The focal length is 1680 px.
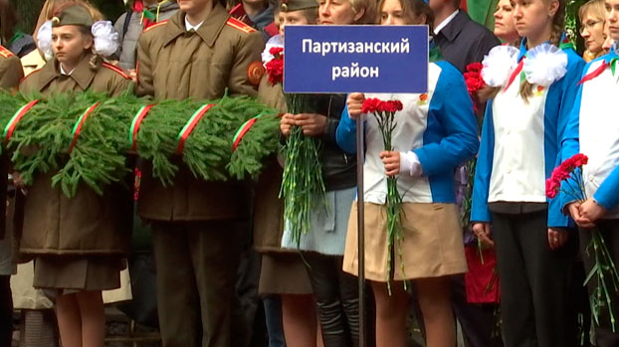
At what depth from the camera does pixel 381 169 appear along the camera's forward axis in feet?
25.8

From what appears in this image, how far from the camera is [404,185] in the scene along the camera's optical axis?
784 centimetres

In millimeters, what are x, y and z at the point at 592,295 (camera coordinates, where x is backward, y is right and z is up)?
(-7595, 1277, -552)

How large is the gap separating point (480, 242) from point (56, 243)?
2192 mm

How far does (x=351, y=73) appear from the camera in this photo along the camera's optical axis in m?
7.49

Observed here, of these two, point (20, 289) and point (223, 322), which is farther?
point (20, 289)

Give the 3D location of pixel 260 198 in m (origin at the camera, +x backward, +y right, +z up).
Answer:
(-8.69, -0.25, -0.13)

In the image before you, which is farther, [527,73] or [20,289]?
[20,289]

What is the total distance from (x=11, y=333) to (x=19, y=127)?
2.32 meters

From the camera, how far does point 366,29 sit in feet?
24.6

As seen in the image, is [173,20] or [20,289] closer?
[173,20]

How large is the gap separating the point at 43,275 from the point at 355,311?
1.75m

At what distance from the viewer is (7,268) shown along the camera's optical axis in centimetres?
1034

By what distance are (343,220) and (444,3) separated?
4.80 ft

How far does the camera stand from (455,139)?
7779mm

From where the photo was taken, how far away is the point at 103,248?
8.75 m

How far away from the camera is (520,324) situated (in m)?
7.82

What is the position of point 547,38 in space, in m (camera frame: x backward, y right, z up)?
(-7.86, 1.11, 0.63)

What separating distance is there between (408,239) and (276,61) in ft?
3.57

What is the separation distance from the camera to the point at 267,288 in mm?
8652

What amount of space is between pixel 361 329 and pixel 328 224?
0.60m
